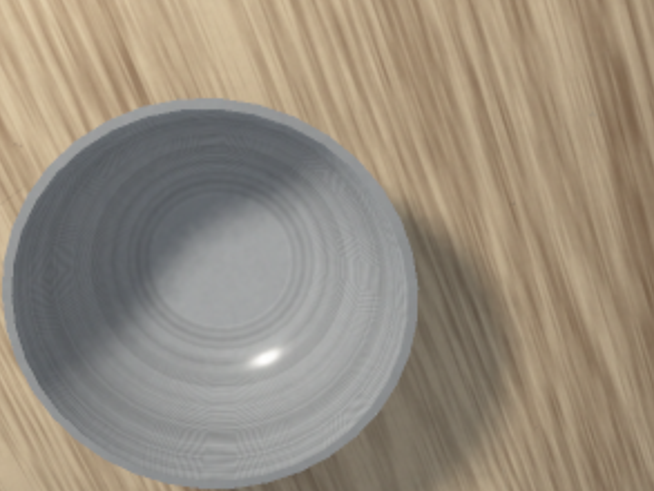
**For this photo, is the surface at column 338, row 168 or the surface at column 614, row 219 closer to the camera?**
The surface at column 338, row 168.

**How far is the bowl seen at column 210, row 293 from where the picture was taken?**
28.2 centimeters.

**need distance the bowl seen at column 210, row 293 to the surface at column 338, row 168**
7.4 centimeters.

